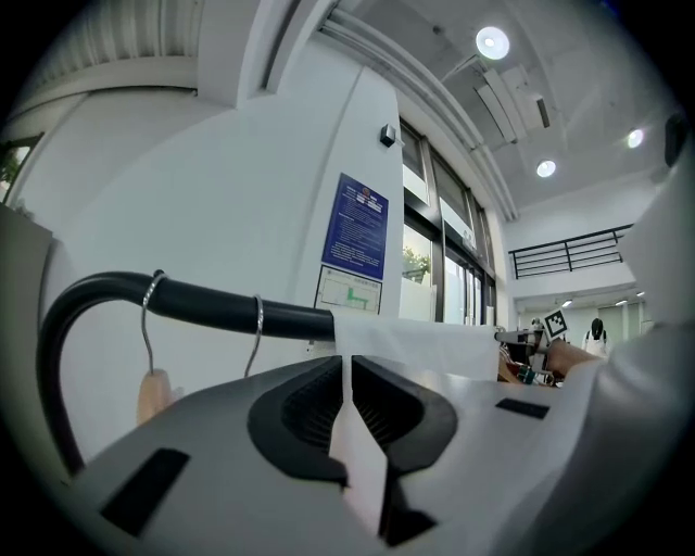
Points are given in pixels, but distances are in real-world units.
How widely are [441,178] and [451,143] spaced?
2.464 ft

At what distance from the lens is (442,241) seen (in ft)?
5.356

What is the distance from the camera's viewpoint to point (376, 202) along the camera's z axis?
2.575 feet

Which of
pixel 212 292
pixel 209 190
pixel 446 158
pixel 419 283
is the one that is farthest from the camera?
pixel 446 158

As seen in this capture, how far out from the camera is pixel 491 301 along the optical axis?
2984mm

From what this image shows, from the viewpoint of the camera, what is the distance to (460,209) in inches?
111.72

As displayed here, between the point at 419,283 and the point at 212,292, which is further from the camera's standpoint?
the point at 419,283

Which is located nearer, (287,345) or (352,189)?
(287,345)

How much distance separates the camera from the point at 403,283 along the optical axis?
1358mm

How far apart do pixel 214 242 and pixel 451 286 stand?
2.206 m

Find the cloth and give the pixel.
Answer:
(426, 346)

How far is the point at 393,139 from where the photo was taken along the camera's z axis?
895 millimetres

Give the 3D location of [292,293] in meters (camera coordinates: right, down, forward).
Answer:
(-0.183, 0.055, 0.522)

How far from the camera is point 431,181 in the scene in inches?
74.23

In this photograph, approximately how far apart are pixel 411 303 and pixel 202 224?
1.454m

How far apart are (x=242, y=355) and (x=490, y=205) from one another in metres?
5.633

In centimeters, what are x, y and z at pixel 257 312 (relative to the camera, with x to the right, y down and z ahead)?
(-5.7, 2.2, 9.4)

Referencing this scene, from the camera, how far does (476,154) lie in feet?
7.823

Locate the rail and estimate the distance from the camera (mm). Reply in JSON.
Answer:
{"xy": [218, 311], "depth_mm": 82}
